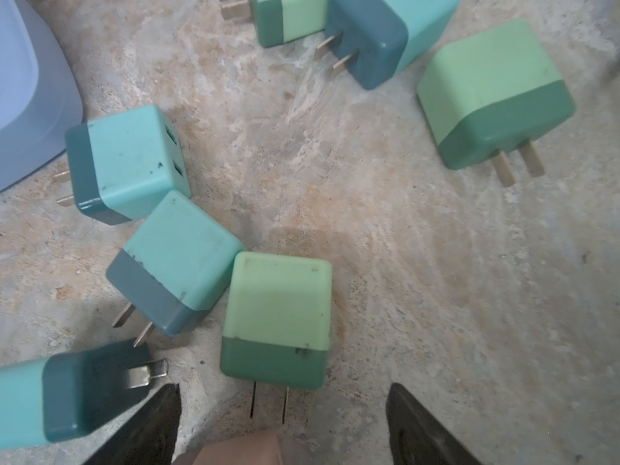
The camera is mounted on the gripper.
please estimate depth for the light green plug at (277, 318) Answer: Around 97 mm.
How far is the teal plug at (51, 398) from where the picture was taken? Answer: Looks like 76 mm.
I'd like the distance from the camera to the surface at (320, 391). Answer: 116 mm, roughly.
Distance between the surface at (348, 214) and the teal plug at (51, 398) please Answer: Approximately 137 mm.
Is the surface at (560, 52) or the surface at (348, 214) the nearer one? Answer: The nearer one is the surface at (348, 214).
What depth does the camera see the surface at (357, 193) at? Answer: 137 mm or so.
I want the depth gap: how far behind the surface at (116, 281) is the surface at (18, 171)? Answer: 26 mm more distance.
